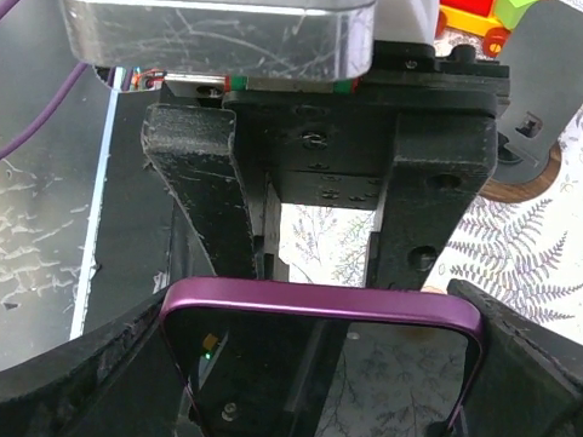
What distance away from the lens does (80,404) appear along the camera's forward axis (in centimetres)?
8.1

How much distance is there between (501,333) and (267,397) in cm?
5.7

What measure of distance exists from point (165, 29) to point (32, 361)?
60 millimetres

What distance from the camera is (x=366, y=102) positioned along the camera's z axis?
0.11 m

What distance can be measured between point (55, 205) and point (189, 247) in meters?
0.12

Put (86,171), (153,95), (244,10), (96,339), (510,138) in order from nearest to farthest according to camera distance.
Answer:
(244,10), (96,339), (510,138), (86,171), (153,95)

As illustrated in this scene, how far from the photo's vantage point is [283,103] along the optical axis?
11.6 centimetres

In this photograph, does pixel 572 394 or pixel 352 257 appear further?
pixel 352 257

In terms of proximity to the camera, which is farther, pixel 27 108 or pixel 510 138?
pixel 27 108

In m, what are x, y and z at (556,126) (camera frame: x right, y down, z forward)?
(0.182, -0.063, 0.349)

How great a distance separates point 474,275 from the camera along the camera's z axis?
1.264 ft

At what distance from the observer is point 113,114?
0.48 m

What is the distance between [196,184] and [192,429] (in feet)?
0.21

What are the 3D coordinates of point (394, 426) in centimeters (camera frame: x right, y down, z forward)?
(2.6, 5.2, 12.8)

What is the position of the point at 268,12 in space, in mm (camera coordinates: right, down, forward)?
(-3, -25, 64)

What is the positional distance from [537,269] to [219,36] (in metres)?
0.38

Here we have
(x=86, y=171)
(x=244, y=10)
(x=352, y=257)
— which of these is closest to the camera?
(x=244, y=10)

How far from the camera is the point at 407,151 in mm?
110

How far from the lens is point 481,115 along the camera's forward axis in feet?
0.36

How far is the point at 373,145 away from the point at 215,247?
0.175 feet

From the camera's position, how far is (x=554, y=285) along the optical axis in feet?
1.24

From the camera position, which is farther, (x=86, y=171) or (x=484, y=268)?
(x=86, y=171)

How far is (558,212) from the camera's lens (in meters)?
0.40
